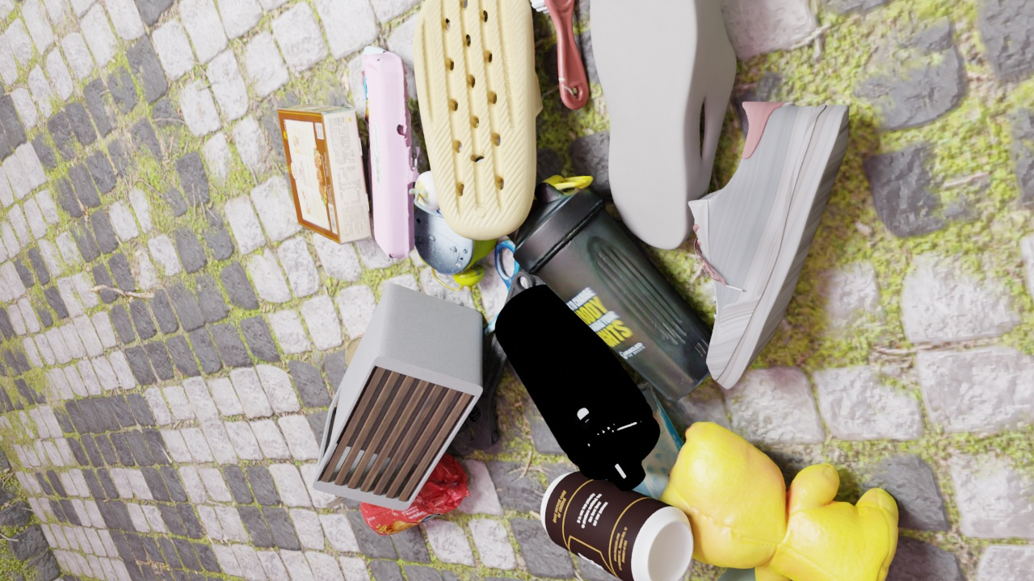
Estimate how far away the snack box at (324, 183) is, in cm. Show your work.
Edges: (316, 106), (339, 243)
Real size across the line of sight ~ 15.9 cm
Size in the image = sqrt((339 - 316)**2 + (243 - 106)**2) = 139 px
Focal length ~ 740 px
Depth = focal length * real size / size in the image = 740 * 15.9 / 139 = 84.6 cm
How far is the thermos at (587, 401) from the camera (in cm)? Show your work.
Edges: (510, 298), (642, 481)
Real size across the line of sight ~ 20.7 cm
Size in the image = sqrt((642 - 510)**2 + (481 - 298)**2) = 226 px
Depth = focal length * real size / size in the image = 740 * 20.7 / 226 = 67.8 cm
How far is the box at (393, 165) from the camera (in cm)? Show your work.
Edges: (385, 50), (398, 259)
Real size across the line of sight ~ 21.9 cm
Size in the image = sqrt((398 - 385)**2 + (259 - 50)**2) = 209 px
Depth = focal length * real size / size in the image = 740 * 21.9 / 209 = 77.5 cm
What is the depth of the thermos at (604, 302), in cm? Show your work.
Edges: (530, 211), (708, 371)
Real size across the line of sight ~ 21.3 cm
Size in the image = sqrt((708 - 530)**2 + (371 - 211)**2) = 239 px
Depth = focal length * real size / size in the image = 740 * 21.3 / 239 = 65.9 cm
